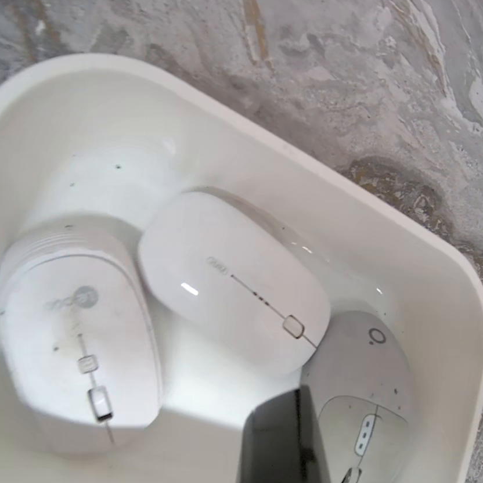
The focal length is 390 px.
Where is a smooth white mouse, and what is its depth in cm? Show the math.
Position in the image: (220, 270)
Endpoints: (151, 222), (319, 340)
Apparent size = √((319 - 151)² + (340 - 222)²) = 205 px
Physical size ≈ 10.9 cm
Depth = focal length × physical size / apparent size = 390 × 10.9 / 205 = 20.7 cm
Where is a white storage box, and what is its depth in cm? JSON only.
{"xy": [92, 136], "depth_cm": 18.5}
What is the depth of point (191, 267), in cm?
19.5
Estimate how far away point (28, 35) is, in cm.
19.1
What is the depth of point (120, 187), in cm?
20.2
